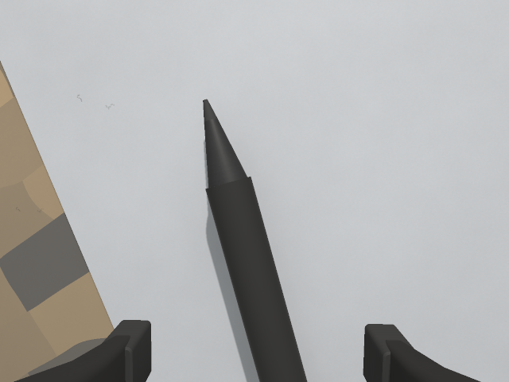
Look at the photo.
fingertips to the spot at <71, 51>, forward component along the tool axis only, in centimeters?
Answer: 5.4 cm.
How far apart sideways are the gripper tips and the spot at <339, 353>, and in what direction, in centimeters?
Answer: 3.5 cm right.
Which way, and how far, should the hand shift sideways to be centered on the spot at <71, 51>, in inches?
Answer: 3.1 in left.
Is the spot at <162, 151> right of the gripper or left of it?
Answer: Left.
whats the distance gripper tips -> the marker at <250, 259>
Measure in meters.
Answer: 0.036 m.
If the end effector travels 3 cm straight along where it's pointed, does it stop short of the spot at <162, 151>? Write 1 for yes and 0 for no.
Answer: 1
